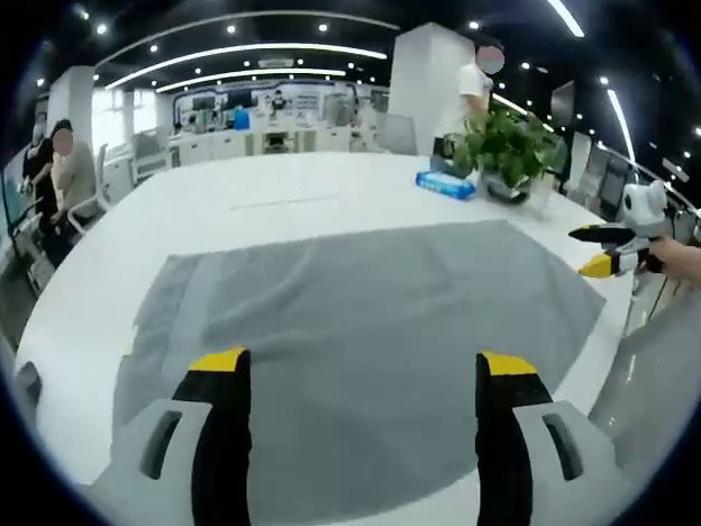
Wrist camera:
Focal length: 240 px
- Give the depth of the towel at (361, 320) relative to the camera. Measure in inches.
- I'd say 9.3 inches.
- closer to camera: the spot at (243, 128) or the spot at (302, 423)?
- The spot at (302, 423).
